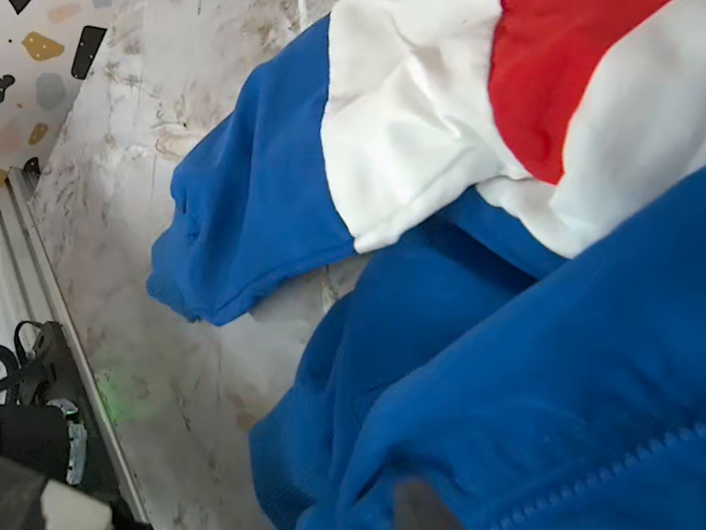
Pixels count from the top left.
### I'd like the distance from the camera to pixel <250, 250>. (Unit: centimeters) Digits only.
27.7

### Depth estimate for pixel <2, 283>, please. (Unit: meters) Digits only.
0.554

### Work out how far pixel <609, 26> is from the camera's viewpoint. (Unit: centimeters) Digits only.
19.5

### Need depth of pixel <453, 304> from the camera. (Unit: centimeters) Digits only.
24.5

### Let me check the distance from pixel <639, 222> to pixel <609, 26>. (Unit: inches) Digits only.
2.3

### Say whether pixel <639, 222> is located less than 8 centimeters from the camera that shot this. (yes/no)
no

